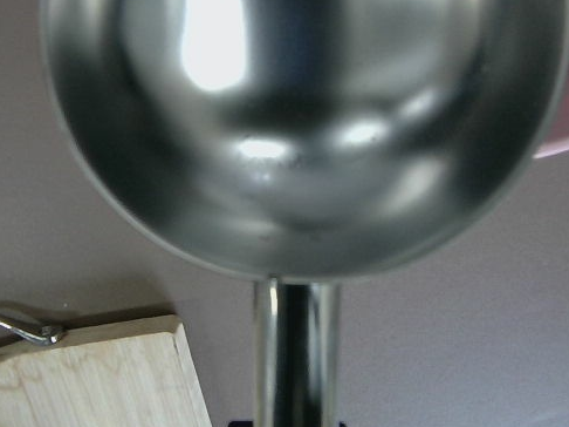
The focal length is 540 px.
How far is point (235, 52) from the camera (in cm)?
14.2
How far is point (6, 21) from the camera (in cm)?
24.0
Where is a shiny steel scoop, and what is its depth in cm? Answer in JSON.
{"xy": [304, 85], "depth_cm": 14.1}
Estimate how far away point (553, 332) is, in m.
0.264
